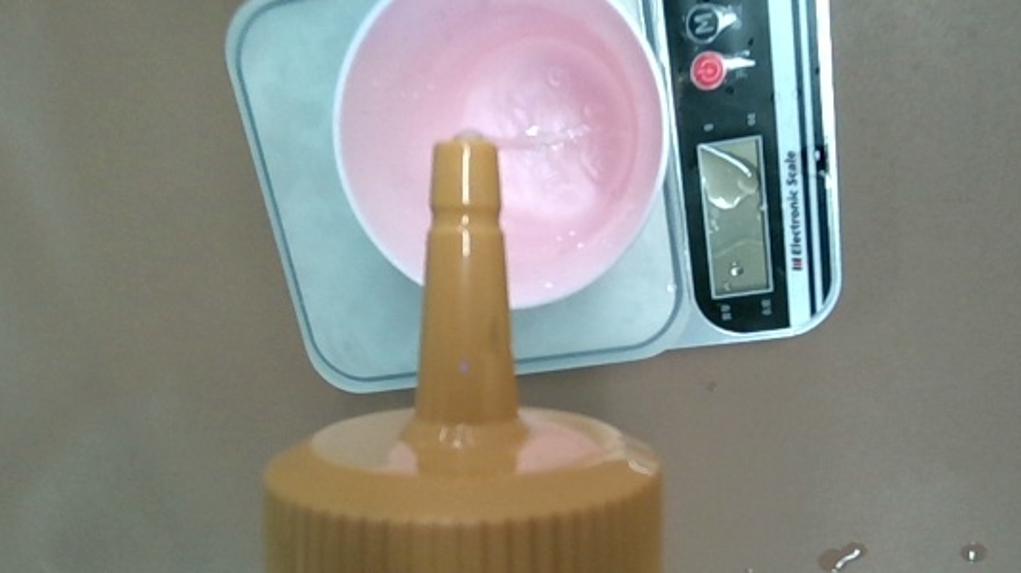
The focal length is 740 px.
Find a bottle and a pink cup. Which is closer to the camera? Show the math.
Bottle: at (461, 541), depth ~ 8.7 cm
Pink cup: at (555, 102), depth ~ 23.1 cm
Depths: 8.7 < 23.1
Closer: bottle
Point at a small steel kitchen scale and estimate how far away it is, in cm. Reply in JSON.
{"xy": [729, 260], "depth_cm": 26.4}
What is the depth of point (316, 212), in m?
0.263
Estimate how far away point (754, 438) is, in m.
0.306
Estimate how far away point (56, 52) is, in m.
0.297
